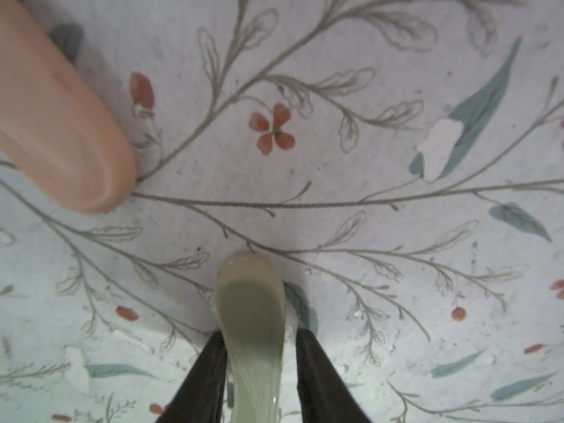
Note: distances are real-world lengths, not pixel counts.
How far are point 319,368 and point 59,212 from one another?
9.1cm

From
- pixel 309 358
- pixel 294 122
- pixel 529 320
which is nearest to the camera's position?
pixel 294 122

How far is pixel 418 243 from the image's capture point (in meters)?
0.081

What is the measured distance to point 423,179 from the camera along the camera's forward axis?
0.072 meters

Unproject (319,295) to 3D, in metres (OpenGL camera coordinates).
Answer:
(0.013, -0.028, -0.086)

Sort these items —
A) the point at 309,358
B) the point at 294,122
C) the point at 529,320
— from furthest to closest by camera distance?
the point at 529,320 → the point at 309,358 → the point at 294,122

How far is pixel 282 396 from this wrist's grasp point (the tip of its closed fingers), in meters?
0.035

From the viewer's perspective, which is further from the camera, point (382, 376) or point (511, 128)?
point (382, 376)

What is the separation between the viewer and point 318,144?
0.212 feet

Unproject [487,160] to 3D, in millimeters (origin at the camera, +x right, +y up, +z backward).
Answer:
(58, 14, -71)

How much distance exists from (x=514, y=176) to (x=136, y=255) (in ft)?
0.382

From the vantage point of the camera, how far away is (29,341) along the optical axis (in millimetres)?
84

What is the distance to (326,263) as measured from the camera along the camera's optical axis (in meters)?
0.081

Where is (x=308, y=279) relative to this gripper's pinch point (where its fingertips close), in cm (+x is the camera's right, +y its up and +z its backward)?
(1.5, 2.8, 1.2)

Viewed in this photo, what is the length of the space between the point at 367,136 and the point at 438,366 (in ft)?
0.352

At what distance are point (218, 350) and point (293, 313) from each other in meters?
0.029

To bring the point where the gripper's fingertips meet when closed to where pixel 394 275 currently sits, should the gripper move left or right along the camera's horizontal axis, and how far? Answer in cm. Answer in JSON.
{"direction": "right", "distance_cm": 4.5}

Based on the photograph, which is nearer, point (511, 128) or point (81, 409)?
point (511, 128)

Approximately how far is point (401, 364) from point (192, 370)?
90mm

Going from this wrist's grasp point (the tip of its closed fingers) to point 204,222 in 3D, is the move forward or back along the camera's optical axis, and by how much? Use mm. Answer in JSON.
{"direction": "back", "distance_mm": 25}

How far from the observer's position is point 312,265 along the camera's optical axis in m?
0.081

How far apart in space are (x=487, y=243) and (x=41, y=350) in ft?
0.549

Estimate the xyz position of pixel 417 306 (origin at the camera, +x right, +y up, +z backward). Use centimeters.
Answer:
(5.1, -3.4, -9.4)

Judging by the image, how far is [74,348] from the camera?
87 millimetres

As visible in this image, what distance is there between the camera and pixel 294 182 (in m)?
0.068

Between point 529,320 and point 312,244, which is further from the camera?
point 529,320

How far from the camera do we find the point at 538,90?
0.064 metres
